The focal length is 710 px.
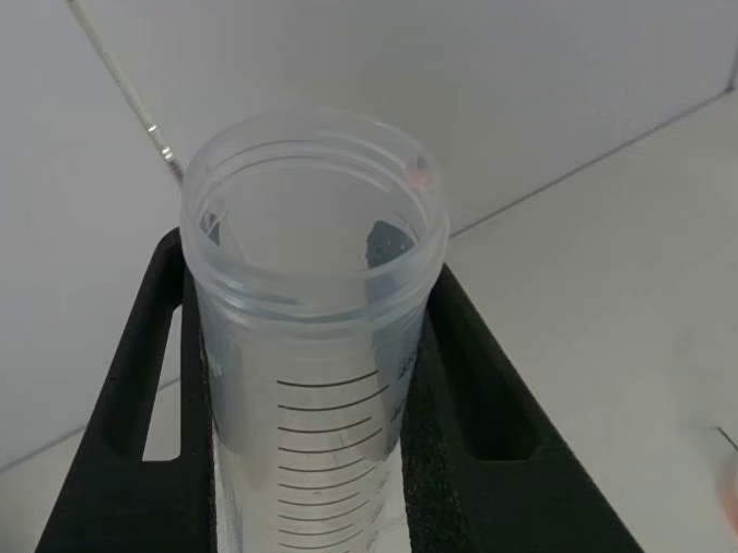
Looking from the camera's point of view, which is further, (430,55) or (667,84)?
(667,84)

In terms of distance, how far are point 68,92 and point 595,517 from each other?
330 mm

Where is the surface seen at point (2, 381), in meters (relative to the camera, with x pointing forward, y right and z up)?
(0.464, -0.258, -0.076)

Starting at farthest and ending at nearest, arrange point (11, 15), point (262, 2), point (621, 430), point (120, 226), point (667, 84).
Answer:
1. point (667, 84)
2. point (621, 430)
3. point (120, 226)
4. point (262, 2)
5. point (11, 15)

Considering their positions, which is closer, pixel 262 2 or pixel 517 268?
pixel 262 2

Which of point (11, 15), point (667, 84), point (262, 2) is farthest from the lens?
point (667, 84)

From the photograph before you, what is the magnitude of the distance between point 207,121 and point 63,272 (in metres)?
0.134

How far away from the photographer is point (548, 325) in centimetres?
54.0

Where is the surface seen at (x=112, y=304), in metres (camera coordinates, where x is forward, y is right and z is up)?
(0.457, -0.173, -0.019)

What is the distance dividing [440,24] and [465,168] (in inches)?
5.12

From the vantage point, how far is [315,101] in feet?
1.355

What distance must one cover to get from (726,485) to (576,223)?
0.211m

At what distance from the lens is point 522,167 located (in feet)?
1.818

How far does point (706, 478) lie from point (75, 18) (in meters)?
0.440

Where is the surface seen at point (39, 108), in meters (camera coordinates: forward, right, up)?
(0.330, -0.165, 0.085)

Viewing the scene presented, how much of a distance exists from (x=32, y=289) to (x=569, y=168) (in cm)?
41.1

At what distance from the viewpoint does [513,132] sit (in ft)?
1.705

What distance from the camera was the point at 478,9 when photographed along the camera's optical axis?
42.1 cm

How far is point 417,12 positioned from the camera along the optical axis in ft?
1.321

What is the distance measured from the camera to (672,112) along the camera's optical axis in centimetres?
59.1

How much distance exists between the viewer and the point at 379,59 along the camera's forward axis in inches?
16.26

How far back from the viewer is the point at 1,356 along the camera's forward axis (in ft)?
1.457

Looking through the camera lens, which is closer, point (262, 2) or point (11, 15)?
point (11, 15)
